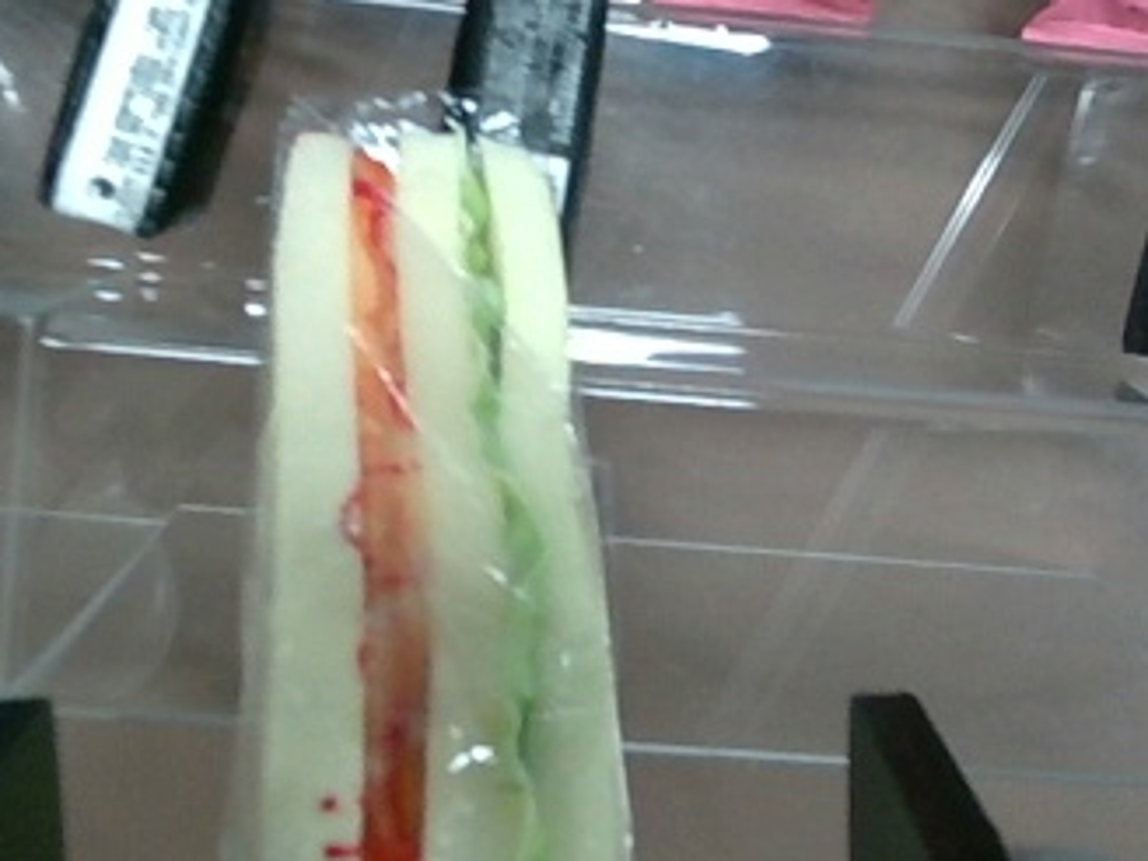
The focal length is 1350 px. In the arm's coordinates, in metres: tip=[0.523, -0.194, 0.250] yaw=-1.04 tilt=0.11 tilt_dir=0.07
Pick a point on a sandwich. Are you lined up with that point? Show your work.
Sandwich: at (432, 593)
Spot straight below the gripper: (471, 624)
Gap right in the image ≈ -0.005 m
Gap up in the image ≈ 0.003 m
Image right, in the arm's axes = (cos(yaw), sin(yaw)) = (cos(-1.04), sin(-1.04)) = (0.506, -0.862)
Image up, in the arm's axes = (-sin(yaw), cos(yaw)) = (0.862, 0.506)
Move = gap right · image right + gap up · image up = -0.005 · (0.506, -0.862) + 0.003 · (0.862, 0.506) = (0.000, 0.006) m
New position = tip + move = (0.523, -0.194) + (0.000, 0.006) = (0.523, -0.188) m
Distance to move = √(0.000² + 0.006²) = 0.006 m
Lined up (within 0.02 m)? 0.006 < 0.02, so yes
